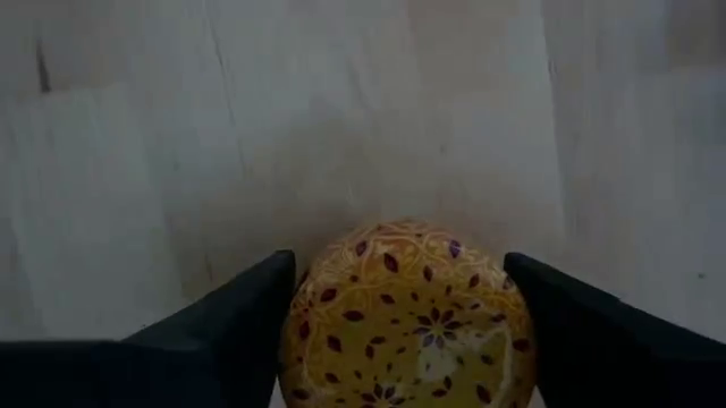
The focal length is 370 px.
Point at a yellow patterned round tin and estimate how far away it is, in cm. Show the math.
Position in the image: (406, 334)
Opposite edges: (290, 314), (528, 314)
Size in the image = 528 - 290 = 238 px
Physical size ≈ 5.1 cm
Distance from the camera = focal length · physical size / size in the image = 370 · 5.1 / 238 = 7.9 cm
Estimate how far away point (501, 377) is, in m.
0.078
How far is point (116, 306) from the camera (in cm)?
11.3
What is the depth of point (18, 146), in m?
0.104
